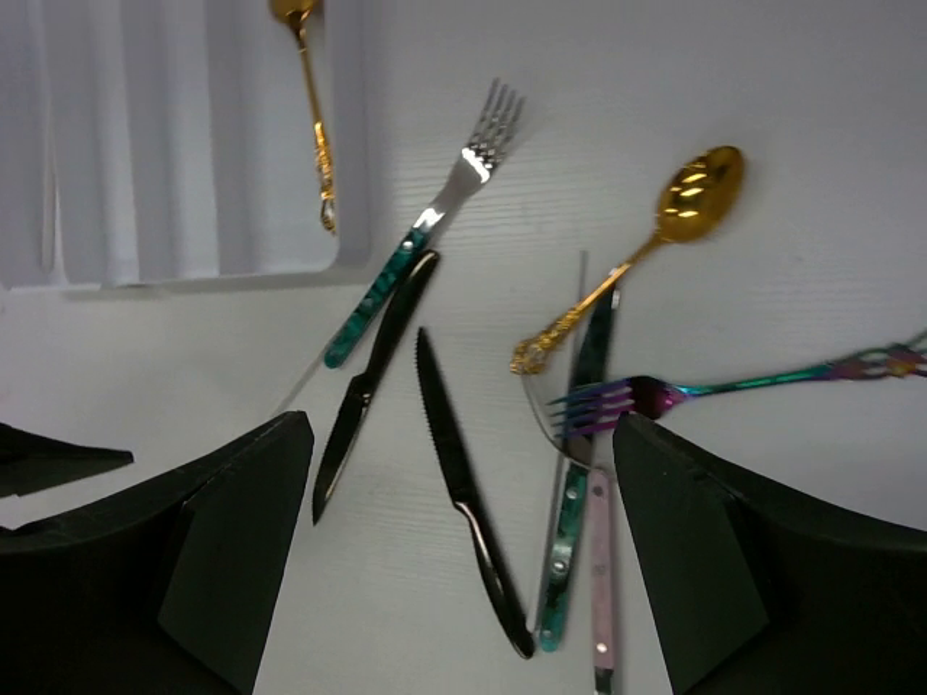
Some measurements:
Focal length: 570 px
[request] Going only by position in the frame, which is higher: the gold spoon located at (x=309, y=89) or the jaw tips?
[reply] The gold spoon located at (x=309, y=89)
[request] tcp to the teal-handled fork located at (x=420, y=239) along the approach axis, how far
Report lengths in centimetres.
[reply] 20.0
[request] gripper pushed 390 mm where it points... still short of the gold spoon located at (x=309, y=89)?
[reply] No
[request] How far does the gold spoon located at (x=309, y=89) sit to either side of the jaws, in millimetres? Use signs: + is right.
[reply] -102
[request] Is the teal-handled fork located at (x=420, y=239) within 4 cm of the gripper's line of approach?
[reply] No
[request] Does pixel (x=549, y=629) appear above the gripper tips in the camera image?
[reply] No
